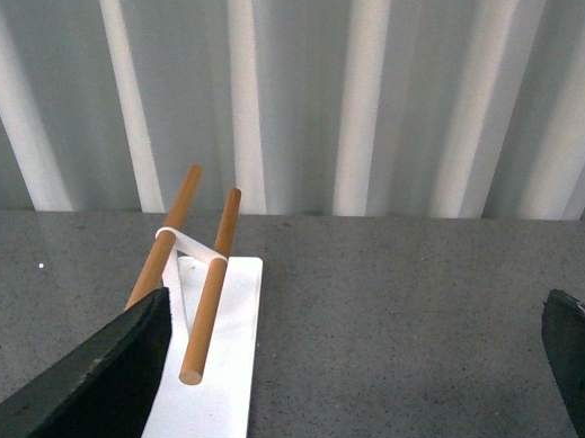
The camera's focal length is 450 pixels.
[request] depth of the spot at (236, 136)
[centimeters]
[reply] 62.2
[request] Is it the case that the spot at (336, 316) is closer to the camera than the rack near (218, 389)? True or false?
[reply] False
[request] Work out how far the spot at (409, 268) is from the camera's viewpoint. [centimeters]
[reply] 57.5
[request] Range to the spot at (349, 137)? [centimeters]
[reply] 61.0
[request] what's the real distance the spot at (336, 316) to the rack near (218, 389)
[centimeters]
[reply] 15.1
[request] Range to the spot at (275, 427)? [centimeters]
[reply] 38.7
